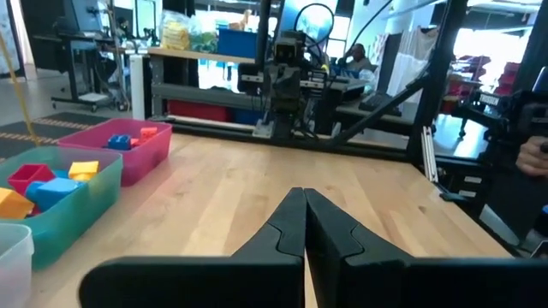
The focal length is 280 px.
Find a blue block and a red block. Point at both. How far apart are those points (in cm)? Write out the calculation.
Blue block: at (121, 140), depth ≈ 52.3 cm
Red block: at (31, 172), depth ≈ 36.5 cm
Offset in the image plane ≈ 6.1 cm
Depth offset = 52.3 − 36.5 = 15.8 cm
Distance = √(offset in the image plane² + depth offset²) = √(6.1² + 15.8²) = 16.9 cm
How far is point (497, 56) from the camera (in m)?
3.138
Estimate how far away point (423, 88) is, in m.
0.684
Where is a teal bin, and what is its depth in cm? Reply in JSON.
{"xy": [62, 223], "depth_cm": 29.9}
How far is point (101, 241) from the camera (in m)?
0.324
